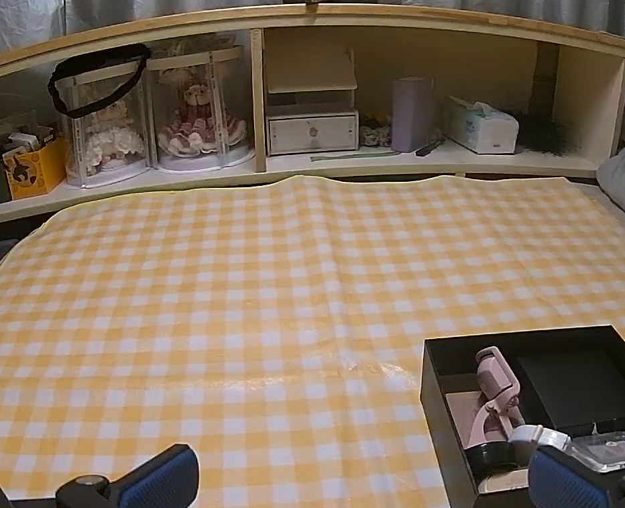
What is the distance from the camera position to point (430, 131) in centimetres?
95.0

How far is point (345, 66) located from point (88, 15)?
1.999 ft

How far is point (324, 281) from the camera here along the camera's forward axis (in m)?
0.604

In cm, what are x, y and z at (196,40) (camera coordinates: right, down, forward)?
(-20.1, -36.9, 79.0)

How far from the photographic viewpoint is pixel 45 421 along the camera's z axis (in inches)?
15.85

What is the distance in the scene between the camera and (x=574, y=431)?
13.59 inches

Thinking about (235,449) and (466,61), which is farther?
(466,61)

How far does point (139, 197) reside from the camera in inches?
31.80

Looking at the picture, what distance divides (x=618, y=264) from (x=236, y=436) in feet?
1.901

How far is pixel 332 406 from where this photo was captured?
43.8 cm

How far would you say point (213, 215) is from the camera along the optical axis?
0.745 meters

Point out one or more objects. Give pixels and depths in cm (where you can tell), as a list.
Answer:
- wooden shelf (365, 23): 73.6 cm
- clear plastic case (619, 451)
- pink phone holder (495, 390): 38.0 cm
- smaller black box (583, 390): 37.7 cm
- yellow checked cloth (231, 325): 53.4 cm

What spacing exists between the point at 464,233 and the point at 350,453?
0.412 meters

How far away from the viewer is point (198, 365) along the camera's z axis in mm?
481

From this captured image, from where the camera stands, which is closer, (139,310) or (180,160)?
(139,310)

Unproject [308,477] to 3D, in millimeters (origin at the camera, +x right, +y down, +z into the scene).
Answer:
(-5, 174, 365)

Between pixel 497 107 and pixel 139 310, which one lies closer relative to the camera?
pixel 139 310

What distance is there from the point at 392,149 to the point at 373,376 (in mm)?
569
